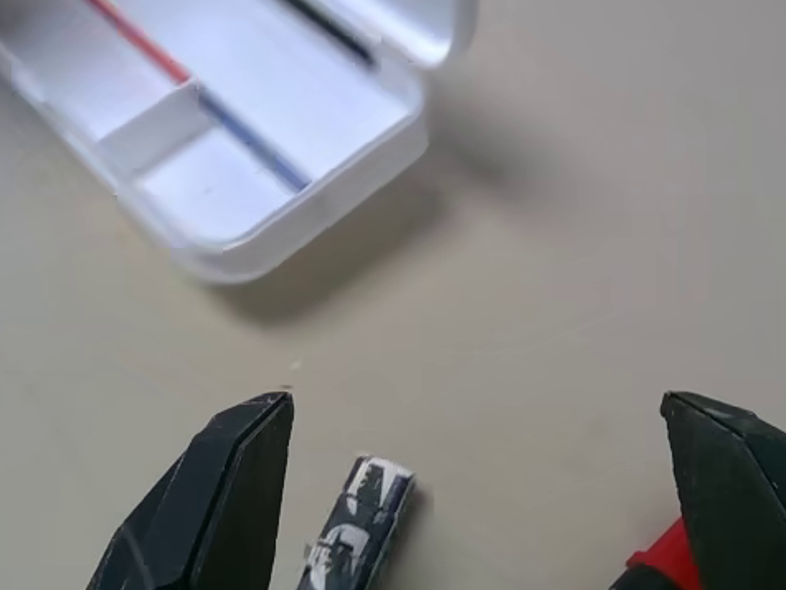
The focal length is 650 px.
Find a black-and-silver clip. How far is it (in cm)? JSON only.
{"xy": [352, 534], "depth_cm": 15.9}
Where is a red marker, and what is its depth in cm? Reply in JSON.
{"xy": [656, 562], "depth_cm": 16.0}
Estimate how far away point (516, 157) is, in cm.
23.7
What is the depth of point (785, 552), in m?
0.08
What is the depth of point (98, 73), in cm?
24.0
